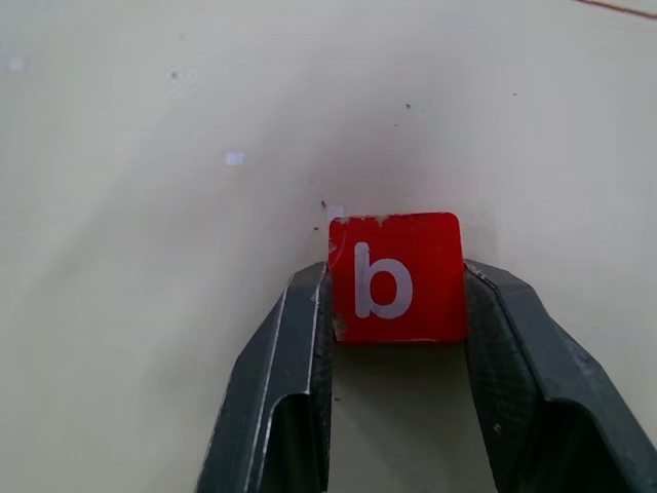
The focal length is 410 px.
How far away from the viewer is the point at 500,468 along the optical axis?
0.07 metres

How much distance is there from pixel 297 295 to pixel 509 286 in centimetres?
4.0

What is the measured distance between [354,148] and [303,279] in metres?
0.05

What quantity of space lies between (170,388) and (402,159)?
89 millimetres

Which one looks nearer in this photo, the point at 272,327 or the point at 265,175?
the point at 272,327

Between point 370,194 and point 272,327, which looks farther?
point 370,194

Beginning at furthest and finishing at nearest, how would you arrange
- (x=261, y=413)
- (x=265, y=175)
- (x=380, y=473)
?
(x=265, y=175), (x=380, y=473), (x=261, y=413)

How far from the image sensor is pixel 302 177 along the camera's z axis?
121 millimetres

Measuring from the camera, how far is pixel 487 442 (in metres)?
0.07

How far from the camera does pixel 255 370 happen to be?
0.06 metres

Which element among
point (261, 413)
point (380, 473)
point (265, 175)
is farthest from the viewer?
point (265, 175)

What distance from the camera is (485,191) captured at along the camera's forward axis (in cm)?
11.2

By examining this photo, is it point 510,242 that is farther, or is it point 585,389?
point 510,242

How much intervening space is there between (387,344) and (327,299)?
0.02 metres

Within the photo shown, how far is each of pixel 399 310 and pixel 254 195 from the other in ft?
0.19

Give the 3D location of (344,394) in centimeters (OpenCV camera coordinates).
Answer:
(0.5, 3.6, 9.9)

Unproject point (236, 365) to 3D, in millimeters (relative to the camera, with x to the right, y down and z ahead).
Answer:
(-14, 20, 66)

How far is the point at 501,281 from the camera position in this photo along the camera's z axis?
7.7cm

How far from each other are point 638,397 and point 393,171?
8.0 centimetres

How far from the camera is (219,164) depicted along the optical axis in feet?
0.41

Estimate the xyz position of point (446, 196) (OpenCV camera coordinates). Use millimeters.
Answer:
(34, -14, 113)

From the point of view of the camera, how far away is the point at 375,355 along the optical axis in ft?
0.34

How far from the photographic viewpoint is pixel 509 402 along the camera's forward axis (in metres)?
0.07
